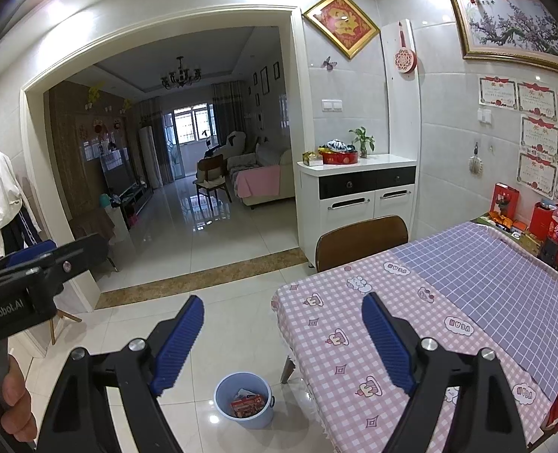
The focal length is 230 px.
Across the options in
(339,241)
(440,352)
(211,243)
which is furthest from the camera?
(211,243)

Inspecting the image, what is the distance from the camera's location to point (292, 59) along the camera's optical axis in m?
1.318

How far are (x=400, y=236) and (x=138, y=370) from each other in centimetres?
96.6

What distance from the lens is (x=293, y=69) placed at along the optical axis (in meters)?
1.369

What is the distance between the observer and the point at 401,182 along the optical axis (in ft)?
4.978

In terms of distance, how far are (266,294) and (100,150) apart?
3.813 m

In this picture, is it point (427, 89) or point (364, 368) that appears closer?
point (364, 368)

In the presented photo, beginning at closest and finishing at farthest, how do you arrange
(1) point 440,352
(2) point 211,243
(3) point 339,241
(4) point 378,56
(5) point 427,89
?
(1) point 440,352
(3) point 339,241
(5) point 427,89
(4) point 378,56
(2) point 211,243

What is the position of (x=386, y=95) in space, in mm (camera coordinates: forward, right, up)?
(1552, 890, 1102)

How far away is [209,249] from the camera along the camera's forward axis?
234.6 centimetres

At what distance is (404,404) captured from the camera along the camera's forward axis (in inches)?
11.64

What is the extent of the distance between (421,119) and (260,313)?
6.005 ft

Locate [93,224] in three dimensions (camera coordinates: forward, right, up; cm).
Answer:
(181.9, -192.1, 5.0)

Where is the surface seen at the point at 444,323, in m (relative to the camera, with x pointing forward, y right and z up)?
(0.440, 0.425, -0.245)

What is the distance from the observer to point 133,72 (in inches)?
112.21

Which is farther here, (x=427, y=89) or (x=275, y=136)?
(x=275, y=136)

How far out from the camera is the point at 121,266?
2.199 meters

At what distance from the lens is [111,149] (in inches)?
136.21

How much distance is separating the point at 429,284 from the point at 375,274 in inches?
7.15

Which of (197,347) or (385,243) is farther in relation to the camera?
(197,347)

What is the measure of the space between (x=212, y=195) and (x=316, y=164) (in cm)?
276.1

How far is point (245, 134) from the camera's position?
5.814 metres

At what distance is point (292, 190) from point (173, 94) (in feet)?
15.712
